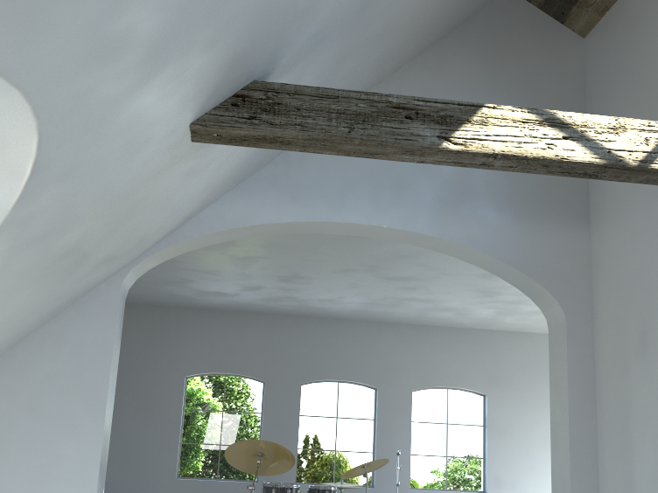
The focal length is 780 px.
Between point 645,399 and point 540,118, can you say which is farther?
point 645,399

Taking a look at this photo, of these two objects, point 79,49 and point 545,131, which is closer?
point 79,49

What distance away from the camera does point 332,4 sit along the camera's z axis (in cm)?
323

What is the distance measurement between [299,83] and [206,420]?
6.31 m

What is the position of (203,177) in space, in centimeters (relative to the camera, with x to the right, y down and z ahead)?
(-64, -35, 396)

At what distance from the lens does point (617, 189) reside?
14.6ft

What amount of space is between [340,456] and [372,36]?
255 inches

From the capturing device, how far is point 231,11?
2668 mm

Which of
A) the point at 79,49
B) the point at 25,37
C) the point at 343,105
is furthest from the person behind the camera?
the point at 343,105

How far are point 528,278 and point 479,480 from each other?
18.3 feet

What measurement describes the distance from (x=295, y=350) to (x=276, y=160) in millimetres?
5212

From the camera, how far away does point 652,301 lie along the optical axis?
3959mm

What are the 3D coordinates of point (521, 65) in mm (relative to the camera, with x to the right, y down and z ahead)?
(1223, -1150, 4962)

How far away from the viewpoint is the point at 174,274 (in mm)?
7656

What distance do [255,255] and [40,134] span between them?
170 inches

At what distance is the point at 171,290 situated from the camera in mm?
8424

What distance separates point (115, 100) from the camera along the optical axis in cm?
262

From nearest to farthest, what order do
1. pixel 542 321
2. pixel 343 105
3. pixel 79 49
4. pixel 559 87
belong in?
1. pixel 79 49
2. pixel 343 105
3. pixel 559 87
4. pixel 542 321

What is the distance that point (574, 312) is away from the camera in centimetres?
458

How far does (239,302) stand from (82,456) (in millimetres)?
4880

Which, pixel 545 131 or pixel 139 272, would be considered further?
pixel 139 272

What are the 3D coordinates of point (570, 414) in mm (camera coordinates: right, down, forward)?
(1384, 964, 4423)

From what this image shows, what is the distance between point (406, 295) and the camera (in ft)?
26.6
